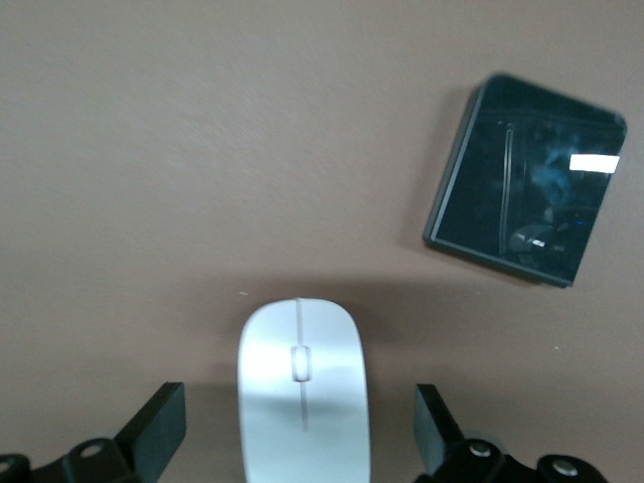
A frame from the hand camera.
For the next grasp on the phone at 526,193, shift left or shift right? Right, judging by the image.
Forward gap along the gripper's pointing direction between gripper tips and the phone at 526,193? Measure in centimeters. The phone at 526,193 is 1.3 cm ahead.
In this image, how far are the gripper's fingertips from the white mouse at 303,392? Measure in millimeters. About 3 mm straight-line.
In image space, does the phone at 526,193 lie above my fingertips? Yes.
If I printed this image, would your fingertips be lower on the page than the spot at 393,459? No.
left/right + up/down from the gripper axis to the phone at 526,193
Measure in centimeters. Move the gripper 9.9 cm right and 8.4 cm up.
